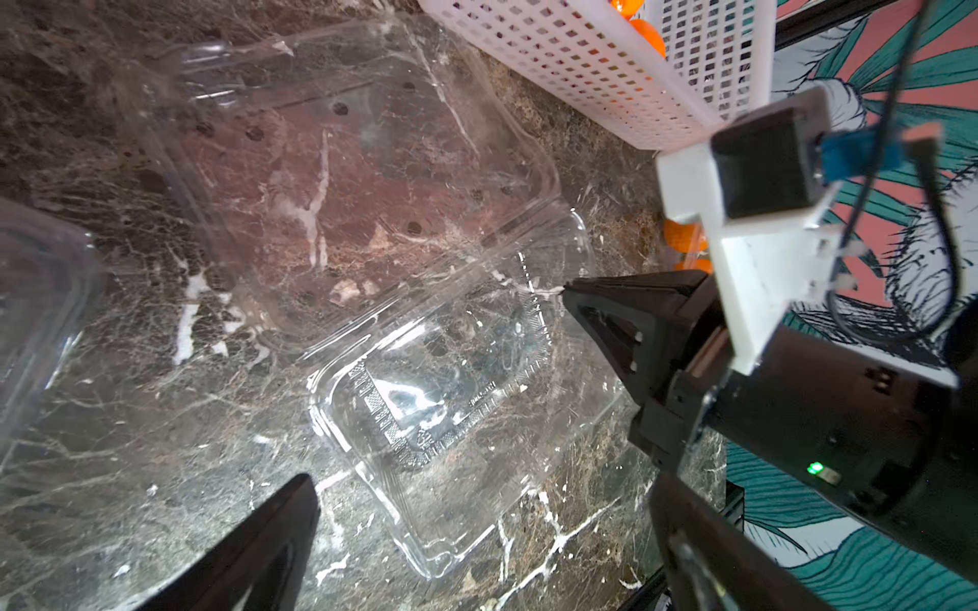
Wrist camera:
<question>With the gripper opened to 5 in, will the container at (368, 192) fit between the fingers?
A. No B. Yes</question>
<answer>A</answer>
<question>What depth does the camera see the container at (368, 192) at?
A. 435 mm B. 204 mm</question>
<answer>B</answer>
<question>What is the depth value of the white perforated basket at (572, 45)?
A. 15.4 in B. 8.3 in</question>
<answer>B</answer>
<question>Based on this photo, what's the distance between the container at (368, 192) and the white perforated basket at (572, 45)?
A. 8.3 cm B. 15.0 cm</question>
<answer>B</answer>
